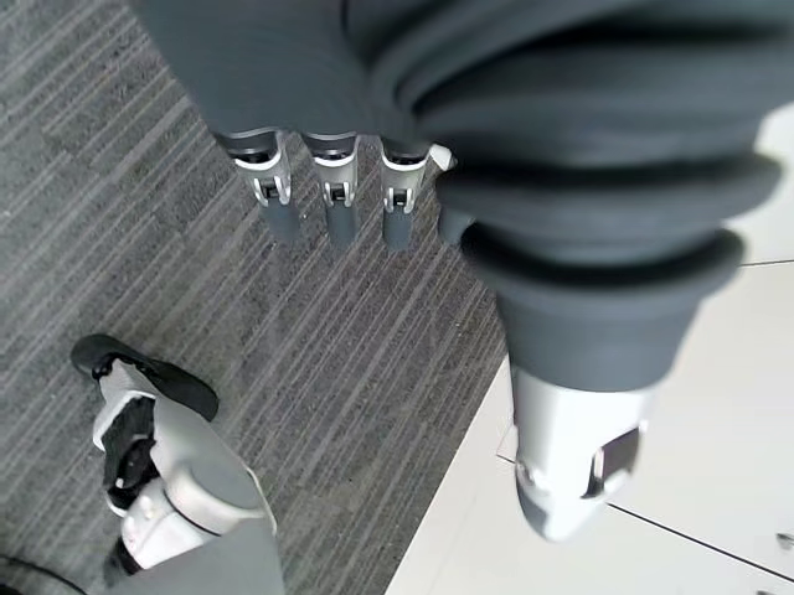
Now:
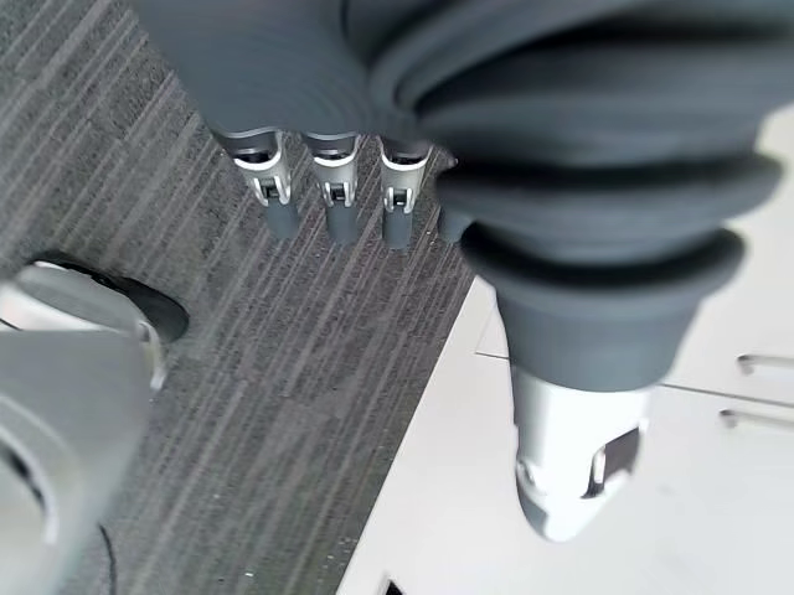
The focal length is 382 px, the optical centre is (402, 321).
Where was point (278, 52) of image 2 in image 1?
on the gripper
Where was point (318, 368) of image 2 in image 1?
[335, 458]
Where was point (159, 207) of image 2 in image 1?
[207, 296]
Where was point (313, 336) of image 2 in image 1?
[335, 424]
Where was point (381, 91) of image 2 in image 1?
on the gripper
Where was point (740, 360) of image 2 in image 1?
[778, 530]
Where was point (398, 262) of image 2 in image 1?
[425, 352]
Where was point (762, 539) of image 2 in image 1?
out of view
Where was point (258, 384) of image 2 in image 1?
[276, 473]
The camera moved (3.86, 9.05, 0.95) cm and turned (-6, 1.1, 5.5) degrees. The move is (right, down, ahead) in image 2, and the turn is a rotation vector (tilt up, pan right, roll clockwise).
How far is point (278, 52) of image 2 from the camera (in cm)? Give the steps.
Same point in image 1: it moves with the camera, so can't triangulate
Estimated depth: about 6.2 cm
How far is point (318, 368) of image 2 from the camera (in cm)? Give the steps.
Same point in image 1: (335, 458)
Lens distortion: small
Without the rotation = (335, 458) rotated by (6, -1.1, -5.5) degrees = (341, 421)
Shift in y = 421 - 368 = 53 px
Pixels from centre = 421 - 321 = 100 px
Depth = (focal length * move down - pixels from centre * move ahead) / shift = (382 * 9.05 - 100 * 0.95) / 53 = (3457.1 - 95) / 53 = 3362.1 / 53 = 63.4 cm
